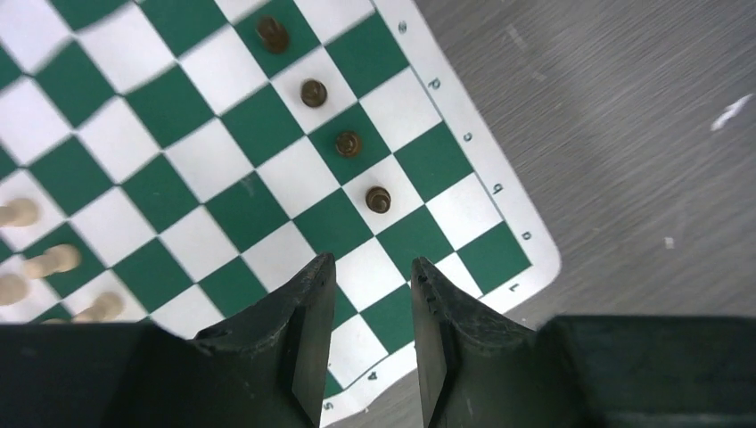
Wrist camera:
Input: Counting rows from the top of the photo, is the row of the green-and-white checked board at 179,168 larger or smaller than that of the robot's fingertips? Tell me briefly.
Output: The row number is smaller for the green-and-white checked board at 179,168.
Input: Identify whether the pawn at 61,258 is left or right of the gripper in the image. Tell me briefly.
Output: Left.
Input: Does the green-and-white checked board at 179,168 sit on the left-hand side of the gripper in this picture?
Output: yes
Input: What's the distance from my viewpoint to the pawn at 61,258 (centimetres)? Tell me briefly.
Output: Approximately 22.0 centimetres.
